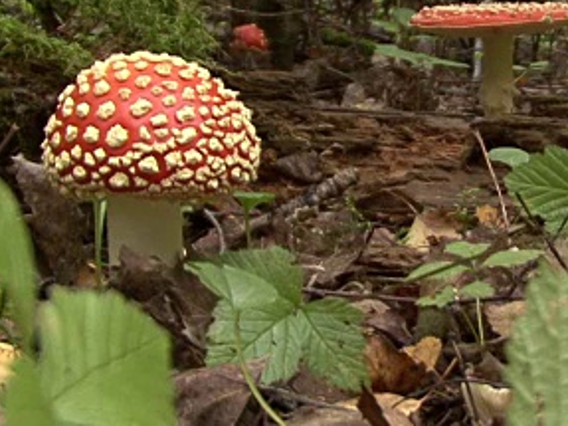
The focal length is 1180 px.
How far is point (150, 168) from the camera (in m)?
0.479
